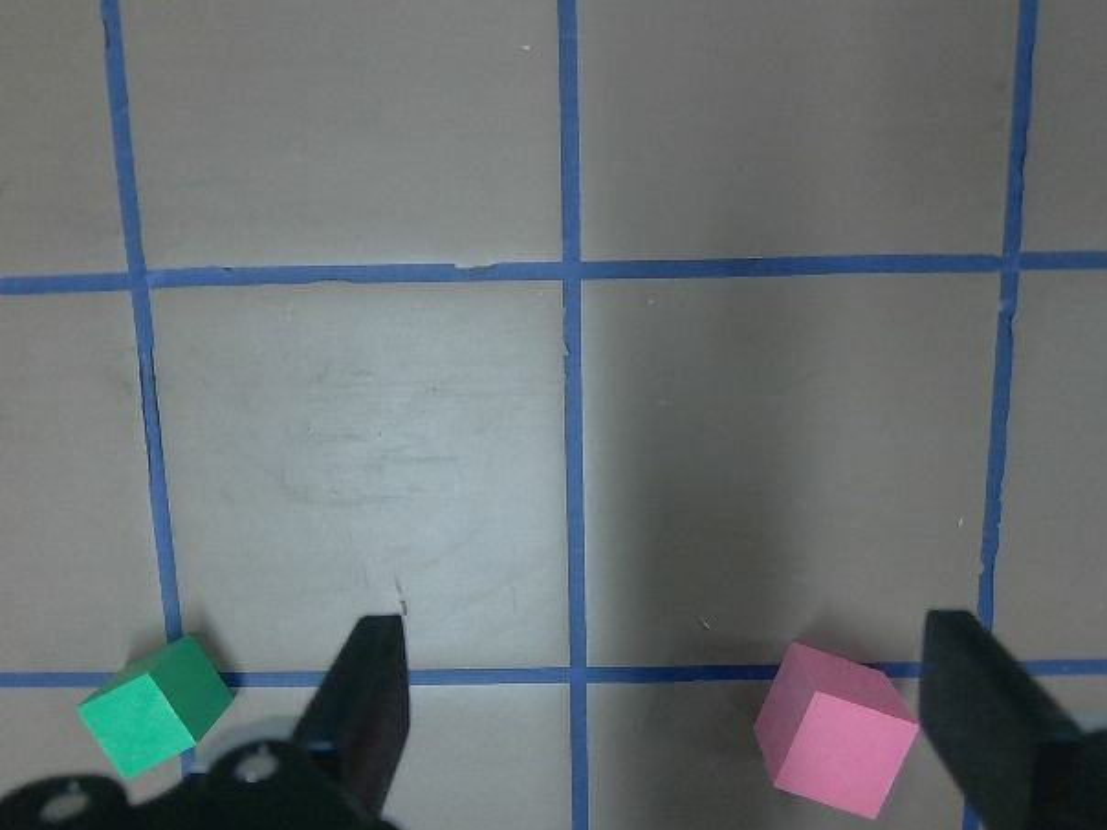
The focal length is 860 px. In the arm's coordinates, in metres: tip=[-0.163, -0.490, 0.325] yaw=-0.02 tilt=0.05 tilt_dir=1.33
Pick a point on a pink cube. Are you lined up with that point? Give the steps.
Pink cube: pixel (836, 728)
Spot straight below the gripper: (629, 404)
Offset right in the picture ≈ 0.103 m
Offset up in the picture ≈ -0.163 m
Picture right, in the arm's axes = (cos(yaw), sin(yaw)) = (cos(-0.02), sin(-0.02)) = (1.000, -0.020)
Picture up, in the arm's axes = (-sin(yaw), cos(yaw)) = (0.020, 1.000)
Move = offset right × picture right + offset up × picture up = 0.103 × (1.000, -0.020) + (-0.163) × (0.020, 1.000) = (0.100, -0.165) m
New position = tip + move = (-0.163, -0.490) + (0.100, -0.165) = (-0.063, -0.655) m
Distance to move = √(0.100² + (-0.165)²) = 0.193 m
Lined up (within 0.02 m)? 0.193 ≥ 0.02, so no
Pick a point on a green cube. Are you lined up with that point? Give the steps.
Green cube: pixel (165, 700)
Spot straight below the gripper: (629, 404)
Offset right in the picture ≈ -0.249 m
Offset up in the picture ≈ -0.148 m
Picture right, in the arm's axes = (cos(yaw), sin(yaw)) = (cos(-0.02), sin(-0.02)) = (1.000, -0.020)
Picture up, in the arm's axes = (-sin(yaw), cos(yaw)) = (0.020, 1.000)
Move = offset right × picture right + offset up × picture up = -0.249 × (1.000, -0.020) + (-0.148) × (0.020, 1.000) = (-0.252, -0.143) m
New position = tip + move = (-0.163, -0.490) + (-0.252, -0.143) = (-0.415, -0.633) m
Distance to move = √((-0.252)² + (-0.143)²) = 0.290 m
Lined up (within 0.02 m)? 0.290 ≥ 0.02, so no
